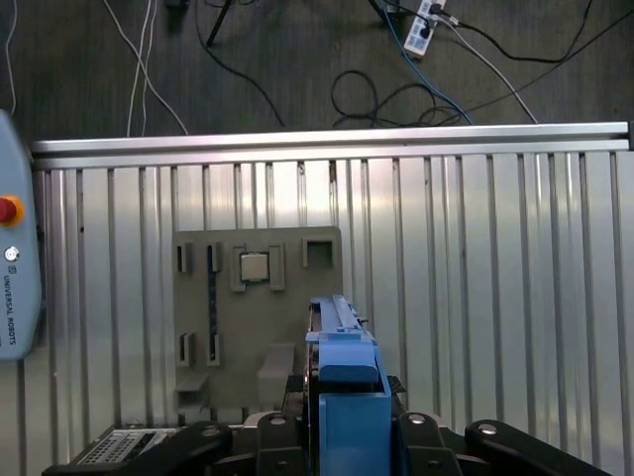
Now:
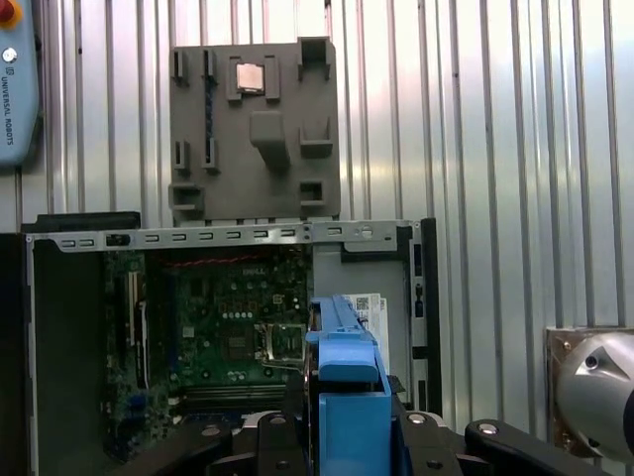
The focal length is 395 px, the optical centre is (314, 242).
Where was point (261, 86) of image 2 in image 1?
[265, 276]
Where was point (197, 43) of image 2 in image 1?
[200, 227]
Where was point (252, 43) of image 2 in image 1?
[256, 227]
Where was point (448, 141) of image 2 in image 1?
[454, 327]
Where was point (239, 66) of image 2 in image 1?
[243, 257]
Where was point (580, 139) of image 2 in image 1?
[587, 323]
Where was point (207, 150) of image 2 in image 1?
[212, 347]
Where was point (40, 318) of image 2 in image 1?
out of view
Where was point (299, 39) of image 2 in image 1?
[305, 242]
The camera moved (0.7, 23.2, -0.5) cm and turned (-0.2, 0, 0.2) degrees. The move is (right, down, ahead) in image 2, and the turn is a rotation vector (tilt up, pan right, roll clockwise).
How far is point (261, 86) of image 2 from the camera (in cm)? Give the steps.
Same point in image 1: (265, 276)
Lens distortion: small
With the camera's turn undone = (265, 276) rotated by (0.2, 0, -0.2) degrees = (265, 275)
Shift in y = 275 - 86 = 189 px
Pixels from centre = 275 - 242 = 33 px
Depth = (focal length · move down - pixels from centre · move ahead) / shift = (395 · 23.2 - 33 · (-0.5)) / 189 = (9164 - (-16.5)) / 189 = 9180.5 / 189 = 48.6 cm
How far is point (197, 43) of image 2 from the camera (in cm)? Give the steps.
Same point in image 1: (200, 227)
Lens distortion: small
With the camera's turn undone = (200, 227) rotated by (0.2, 0, -0.2) degrees = (200, 226)
Shift in y = 226 - 43 = 183 px
Pixels from centre = 226 - 242 = -16 px
Depth = (focal length · move down - pixels from centre · move ahead) / shift = (395 · 23.2 - (-16) · (-0.5)) / 183 = (9164 - 8) / 183 = 9156 / 183 = 50.0 cm
